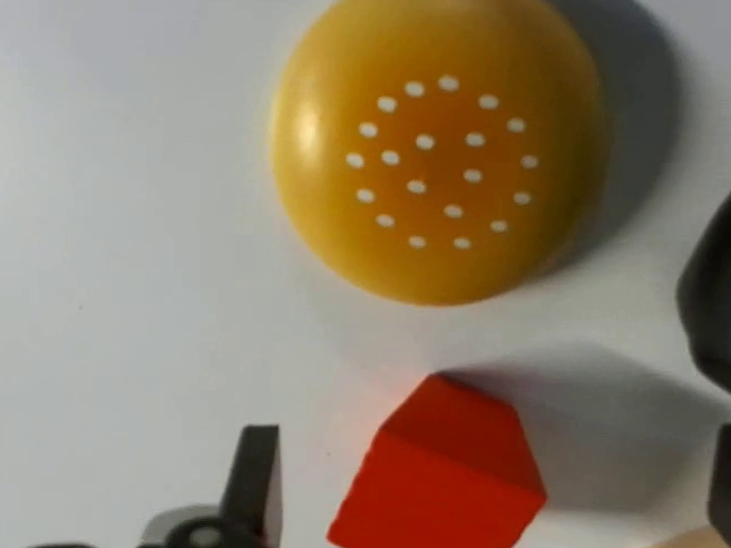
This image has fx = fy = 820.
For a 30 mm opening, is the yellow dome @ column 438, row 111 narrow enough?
No
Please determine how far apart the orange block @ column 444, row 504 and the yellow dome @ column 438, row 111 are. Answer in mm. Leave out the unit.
84
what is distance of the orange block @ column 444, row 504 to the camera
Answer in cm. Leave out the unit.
18.1
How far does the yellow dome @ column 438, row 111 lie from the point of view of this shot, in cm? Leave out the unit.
15.5
